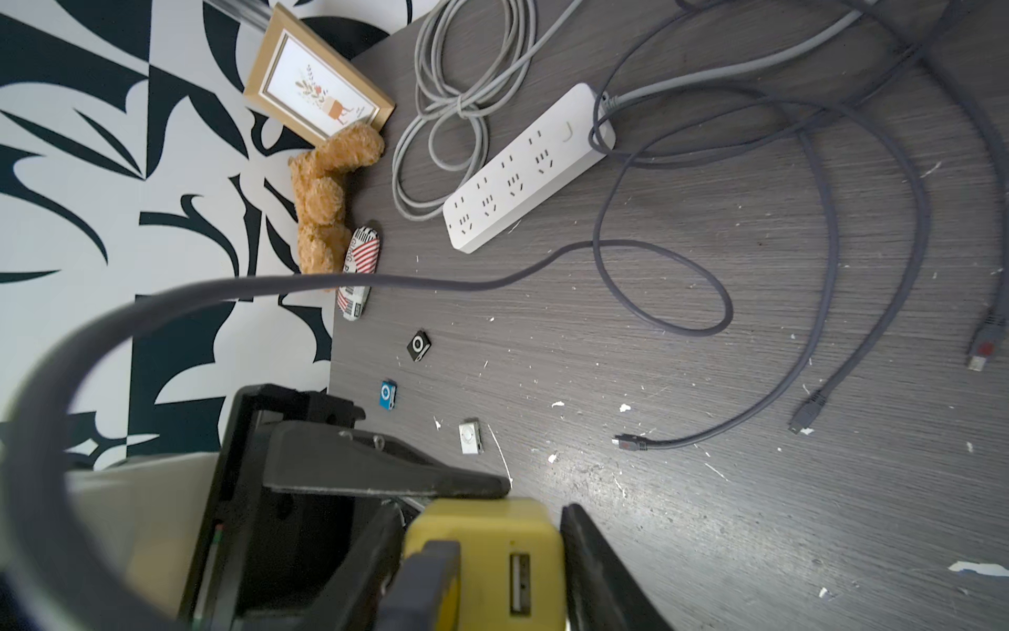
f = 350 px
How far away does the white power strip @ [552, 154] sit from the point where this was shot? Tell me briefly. 15.4 inches, roughly.
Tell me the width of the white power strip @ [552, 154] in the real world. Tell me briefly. Close to 3.2 inches.
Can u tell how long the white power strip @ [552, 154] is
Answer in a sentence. I'd say 8.5 inches.
